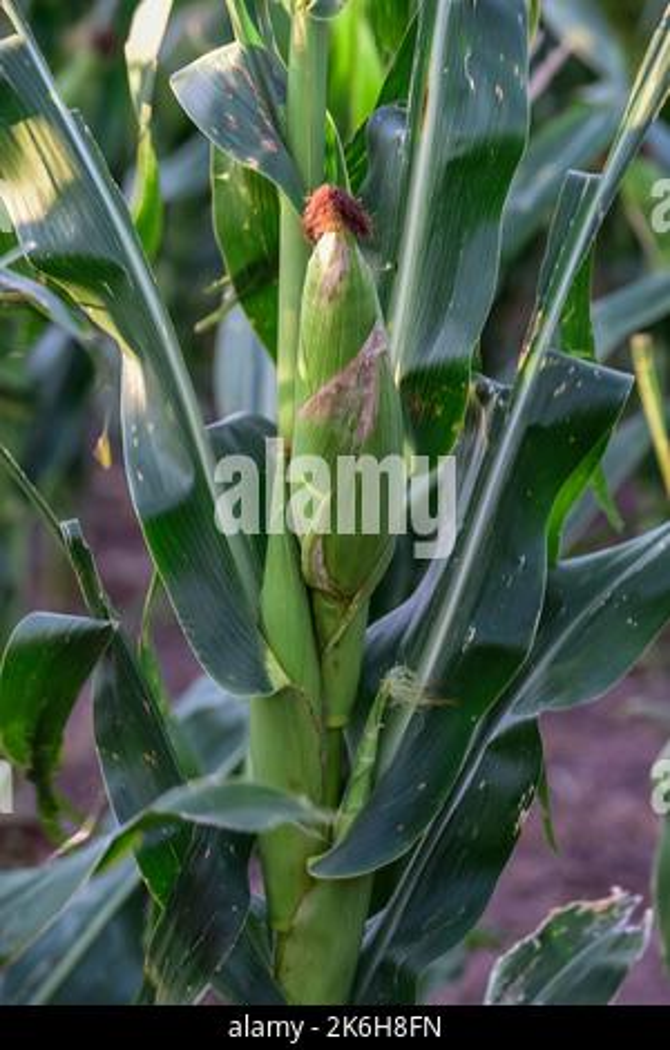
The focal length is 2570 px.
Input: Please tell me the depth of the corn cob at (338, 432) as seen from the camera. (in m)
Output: roughly 1.32 meters
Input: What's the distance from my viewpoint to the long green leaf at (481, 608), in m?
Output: roughly 1.40 meters
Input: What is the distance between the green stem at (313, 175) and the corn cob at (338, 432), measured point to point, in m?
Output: roughly 0.16 meters
